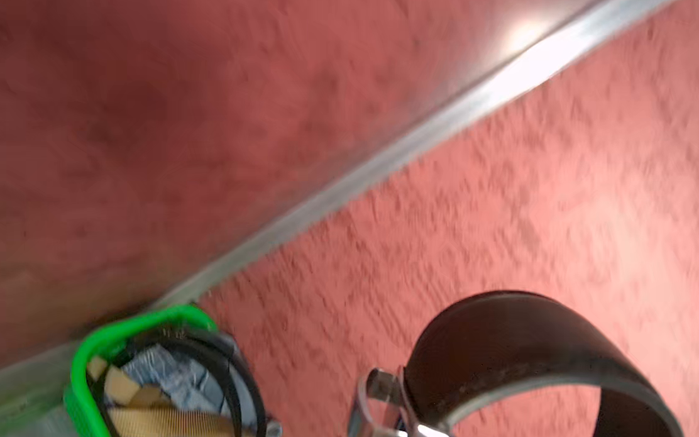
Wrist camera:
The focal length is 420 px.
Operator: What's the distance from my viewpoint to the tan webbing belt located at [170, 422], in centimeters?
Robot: Maybe 58.9 centimeters.
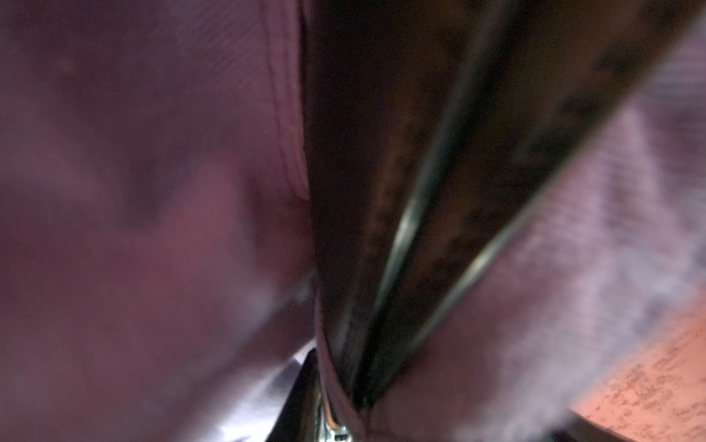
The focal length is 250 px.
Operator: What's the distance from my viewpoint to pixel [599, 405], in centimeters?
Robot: Maybe 52.3 centimeters.
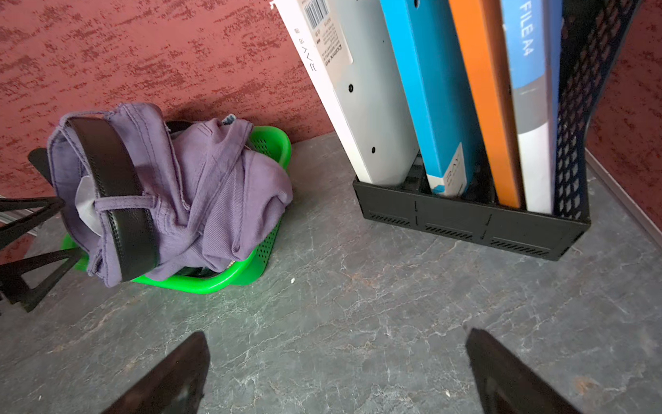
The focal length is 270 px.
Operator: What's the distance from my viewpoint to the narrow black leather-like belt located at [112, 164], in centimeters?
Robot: Maybe 28.5 centimeters.
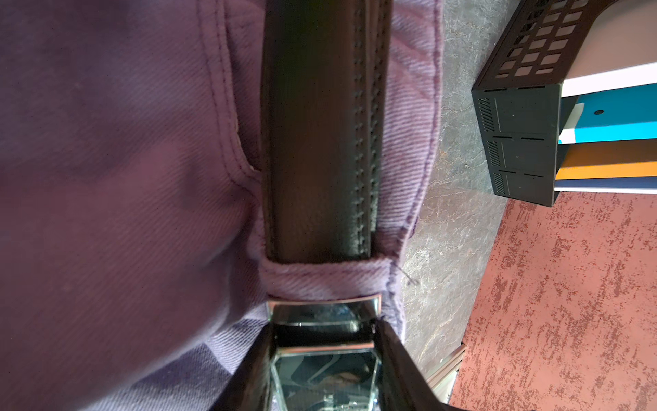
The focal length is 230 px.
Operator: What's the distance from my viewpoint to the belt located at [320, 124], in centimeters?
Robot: Maybe 7.5 centimeters.
